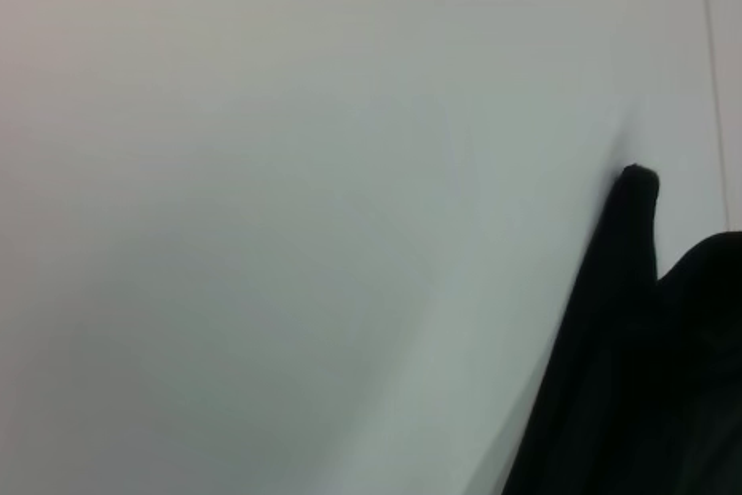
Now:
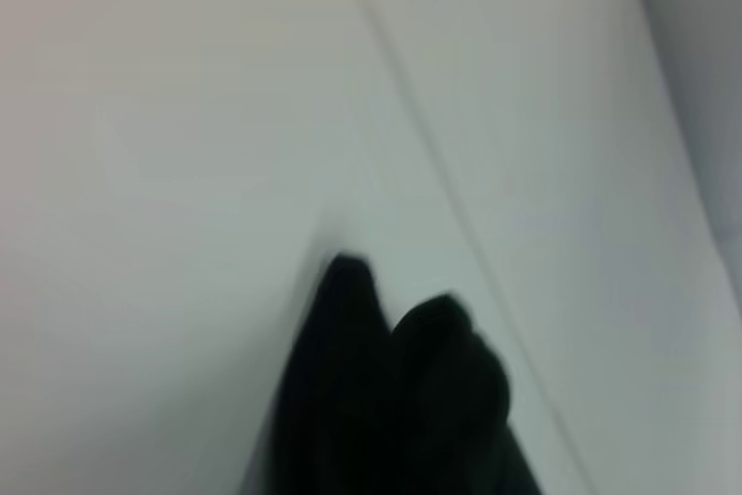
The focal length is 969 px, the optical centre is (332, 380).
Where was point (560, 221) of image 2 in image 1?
out of view
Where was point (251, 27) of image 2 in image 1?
out of view
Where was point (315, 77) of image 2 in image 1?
out of view
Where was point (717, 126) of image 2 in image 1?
out of view
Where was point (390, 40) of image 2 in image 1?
out of view
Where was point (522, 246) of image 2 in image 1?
out of view
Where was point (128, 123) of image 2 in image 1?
out of view
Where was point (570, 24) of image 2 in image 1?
out of view
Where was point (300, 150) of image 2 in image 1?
out of view
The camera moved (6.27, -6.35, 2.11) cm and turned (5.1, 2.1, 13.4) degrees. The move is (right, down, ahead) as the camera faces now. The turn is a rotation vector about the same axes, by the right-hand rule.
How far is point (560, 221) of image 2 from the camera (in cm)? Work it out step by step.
Same point in image 1: out of view, so can't triangulate
Depth by eye ≈ 53.5 cm
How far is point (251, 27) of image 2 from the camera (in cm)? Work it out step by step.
Same point in image 1: out of view, so can't triangulate
Depth by eye ≈ 28.4 cm
